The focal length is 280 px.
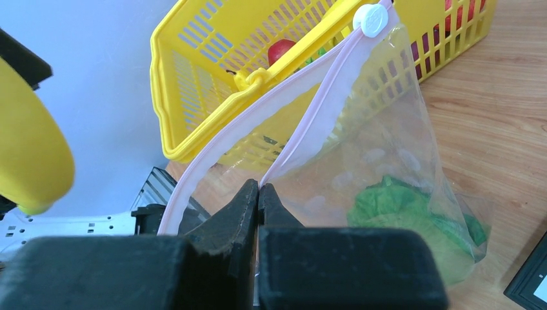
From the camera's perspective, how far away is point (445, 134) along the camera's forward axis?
1.250 feet

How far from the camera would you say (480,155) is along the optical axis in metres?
0.349

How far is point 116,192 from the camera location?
766 mm

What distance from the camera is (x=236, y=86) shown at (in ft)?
2.027

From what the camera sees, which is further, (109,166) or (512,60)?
(109,166)

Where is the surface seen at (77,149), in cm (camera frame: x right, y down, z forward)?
(-46.9, -1.0, 66.7)

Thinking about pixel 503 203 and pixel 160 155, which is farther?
pixel 160 155

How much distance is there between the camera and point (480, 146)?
0.352 m

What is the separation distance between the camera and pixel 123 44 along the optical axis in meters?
0.650

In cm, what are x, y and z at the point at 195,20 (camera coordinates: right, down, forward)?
(-13.7, -24.3, 50.5)

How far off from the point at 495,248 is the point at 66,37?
81.7cm

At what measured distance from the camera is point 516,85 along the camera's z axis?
0.352 meters

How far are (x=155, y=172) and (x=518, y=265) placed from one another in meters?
0.782

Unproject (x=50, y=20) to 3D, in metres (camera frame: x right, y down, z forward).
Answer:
(-0.445, -0.269, 0.554)

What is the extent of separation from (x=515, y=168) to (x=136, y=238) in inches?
16.62

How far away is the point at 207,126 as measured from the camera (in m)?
0.303

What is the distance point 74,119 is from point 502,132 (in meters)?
0.808

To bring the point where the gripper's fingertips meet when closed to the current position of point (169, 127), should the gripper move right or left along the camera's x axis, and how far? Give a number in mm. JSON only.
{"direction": "left", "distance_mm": 125}

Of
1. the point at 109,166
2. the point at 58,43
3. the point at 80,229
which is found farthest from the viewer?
the point at 109,166

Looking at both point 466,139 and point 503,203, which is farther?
point 466,139

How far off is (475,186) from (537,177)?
58 mm

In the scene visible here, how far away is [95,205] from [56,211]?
8.4 cm

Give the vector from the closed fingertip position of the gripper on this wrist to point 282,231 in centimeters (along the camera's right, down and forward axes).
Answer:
(0.7, -0.8, -11.5)

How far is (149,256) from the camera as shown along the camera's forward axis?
0.104ft

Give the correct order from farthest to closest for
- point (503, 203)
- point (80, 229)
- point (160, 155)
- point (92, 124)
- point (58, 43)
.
point (160, 155)
point (92, 124)
point (58, 43)
point (80, 229)
point (503, 203)

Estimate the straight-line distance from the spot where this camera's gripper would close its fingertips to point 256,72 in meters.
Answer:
0.158

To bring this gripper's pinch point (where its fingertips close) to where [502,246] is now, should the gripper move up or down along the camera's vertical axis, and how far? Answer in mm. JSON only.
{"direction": "down", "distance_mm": 86}
